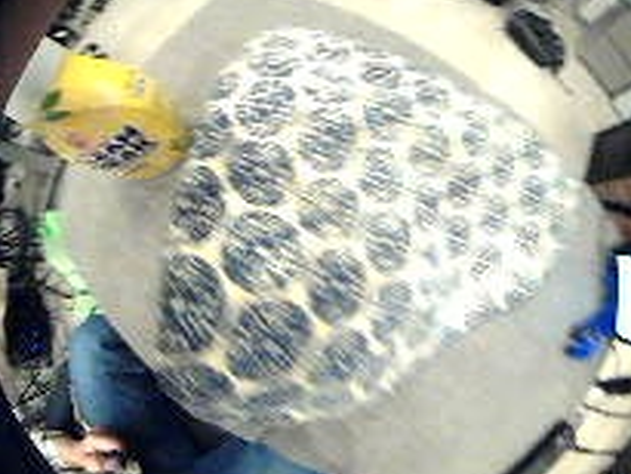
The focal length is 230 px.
Operator: From this vantage point, how far off is the surface at (386, 401)?
A) 3 inches B) 7 inches
Robot: B)
Operator: From this vantage point, how far off is the surface at (324, 426)?
A) 20 inches B) 12 inches C) 35 inches D) 7 inches
Robot: D)
Operator: From this vantage point, how far off is the surface at (383, 130)?
A) 5 inches B) 10 inches
Robot: A)
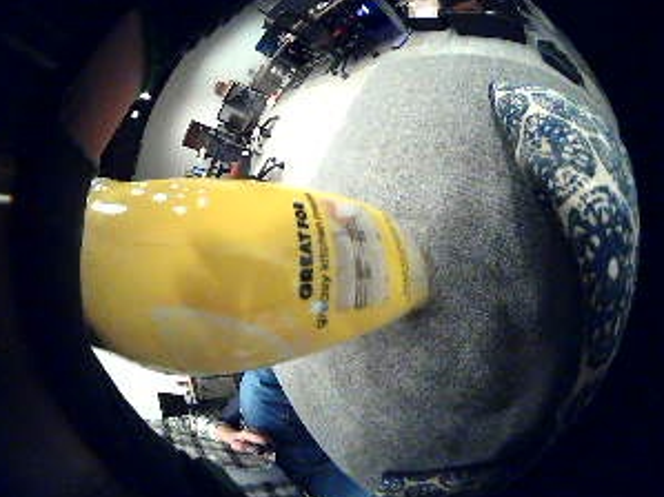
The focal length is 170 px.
Operator: From this vantage point, how far off is the surface at (387, 203)?
A) 2 inches B) 5 inches
Robot: B)
Operator: From this vantage point, how far off is the surface at (356, 267)?
A) 2 inches B) 1 inch
Robot: A)
Operator: From this vantage point, how far off is the surface at (427, 200)? No need to be exact.
Robot: 4 inches
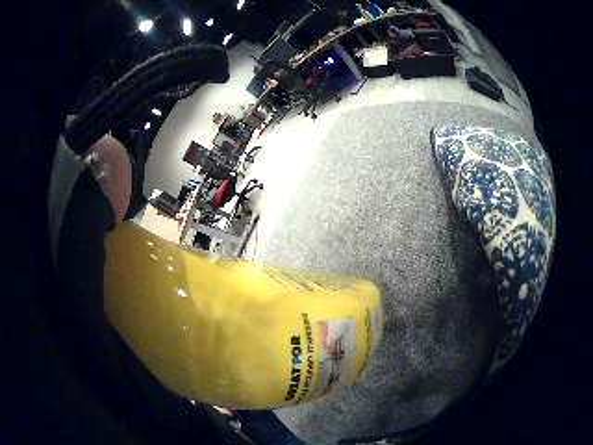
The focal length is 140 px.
Operator: From this vantage point, how far off is the surface at (197, 123)?
A) 266 inches B) 126 inches C) 564 inches D) 60 inches
Robot: B)
Operator: From this vantage point, how far off is the surface at (373, 201)?
A) 43 inches B) 10 inches C) 20 inches D) 5 inches
Robot: D)
Operator: From this vantage point, how far off is the surface at (404, 169)?
A) 4 inches B) 6 inches
Robot: A)
